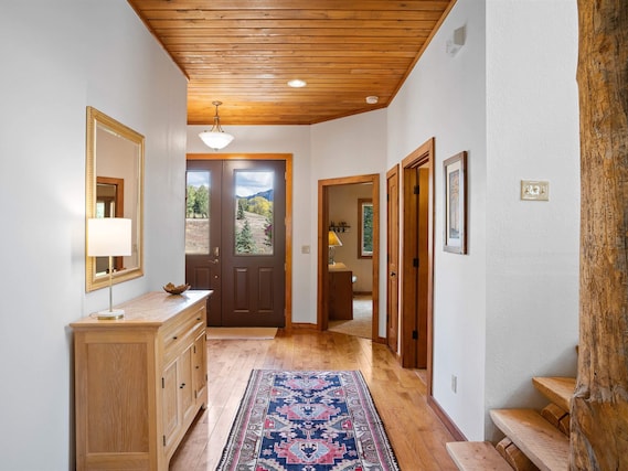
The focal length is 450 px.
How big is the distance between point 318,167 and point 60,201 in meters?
4.27

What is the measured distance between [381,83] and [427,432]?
127 inches

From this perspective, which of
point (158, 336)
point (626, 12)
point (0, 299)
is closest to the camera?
point (626, 12)

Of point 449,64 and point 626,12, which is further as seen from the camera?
point 449,64

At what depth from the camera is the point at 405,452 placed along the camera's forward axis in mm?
2635

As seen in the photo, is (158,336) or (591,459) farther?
(158,336)

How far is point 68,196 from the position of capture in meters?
2.15

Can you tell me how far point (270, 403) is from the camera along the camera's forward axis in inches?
133

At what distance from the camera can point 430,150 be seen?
3444 millimetres

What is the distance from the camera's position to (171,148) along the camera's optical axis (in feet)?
12.4

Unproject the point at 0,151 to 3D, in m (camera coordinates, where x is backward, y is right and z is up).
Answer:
(-1.64, -1.15, 0.31)

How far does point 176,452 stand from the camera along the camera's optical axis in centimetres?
259

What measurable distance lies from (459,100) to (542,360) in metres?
1.58

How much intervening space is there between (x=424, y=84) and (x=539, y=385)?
2.41m

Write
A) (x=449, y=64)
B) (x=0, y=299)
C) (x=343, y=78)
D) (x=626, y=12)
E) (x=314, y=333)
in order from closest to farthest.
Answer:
(x=626, y=12), (x=0, y=299), (x=449, y=64), (x=343, y=78), (x=314, y=333)

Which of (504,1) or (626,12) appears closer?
(626,12)

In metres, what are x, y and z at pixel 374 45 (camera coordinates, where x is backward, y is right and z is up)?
(-3.61, 0.49, 1.52)

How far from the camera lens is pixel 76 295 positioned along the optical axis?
7.26ft

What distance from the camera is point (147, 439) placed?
2169mm

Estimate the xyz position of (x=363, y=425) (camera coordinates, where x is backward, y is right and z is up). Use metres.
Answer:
(-3.00, 0.33, -1.26)

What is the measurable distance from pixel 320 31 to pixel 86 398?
2.83 m

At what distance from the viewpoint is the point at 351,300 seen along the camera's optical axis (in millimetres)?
6733

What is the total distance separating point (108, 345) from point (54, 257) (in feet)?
1.59
